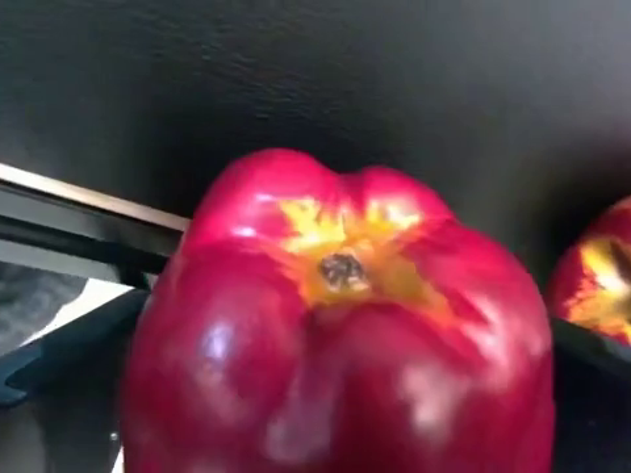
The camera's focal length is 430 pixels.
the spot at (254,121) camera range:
8.2 cm.
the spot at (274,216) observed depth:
7.3 cm.
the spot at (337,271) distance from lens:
7.2 cm.
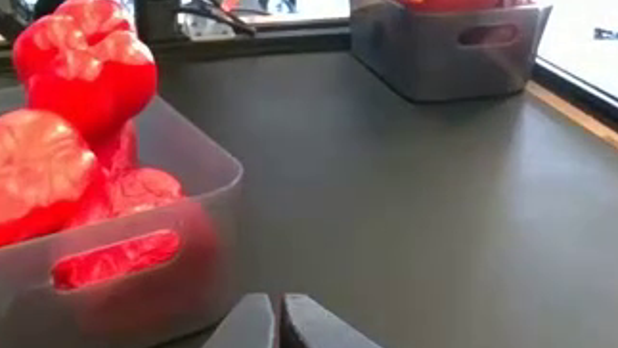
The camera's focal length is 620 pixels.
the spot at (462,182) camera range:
45.9 cm.
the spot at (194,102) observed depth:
59.6 cm.
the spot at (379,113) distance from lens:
57.4 cm.
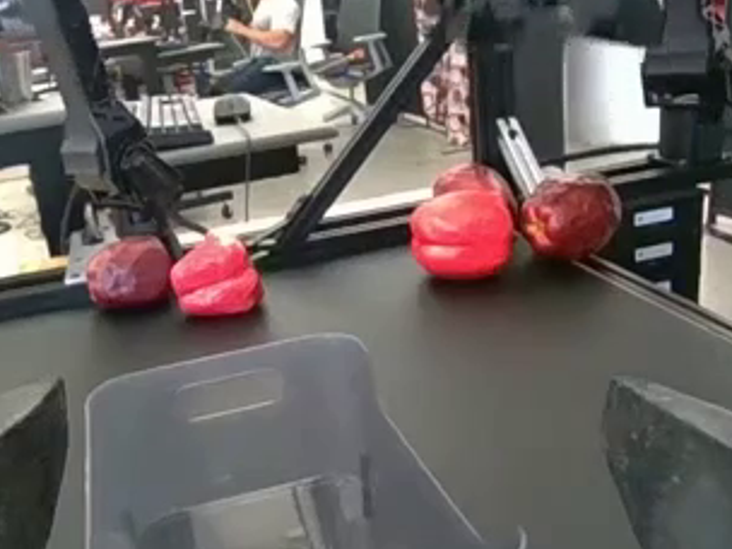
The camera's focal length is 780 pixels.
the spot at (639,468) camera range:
10.3 cm.
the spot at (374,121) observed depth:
77.9 cm.
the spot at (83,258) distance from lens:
79.8 cm.
